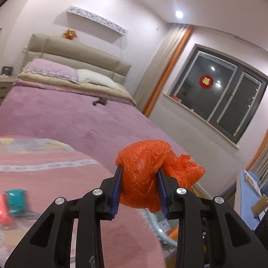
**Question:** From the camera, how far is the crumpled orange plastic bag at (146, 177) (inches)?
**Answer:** Depth: 4.0 in.

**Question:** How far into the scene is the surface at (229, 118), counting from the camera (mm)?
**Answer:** 1501 mm or so.

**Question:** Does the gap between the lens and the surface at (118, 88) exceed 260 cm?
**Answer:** nope

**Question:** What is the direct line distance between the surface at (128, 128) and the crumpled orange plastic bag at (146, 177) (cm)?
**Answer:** Estimated: 104.9 cm.

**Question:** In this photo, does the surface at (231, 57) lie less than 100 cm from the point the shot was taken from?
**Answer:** nope

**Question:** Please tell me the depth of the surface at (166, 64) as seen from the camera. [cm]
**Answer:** Around 206.3 cm.

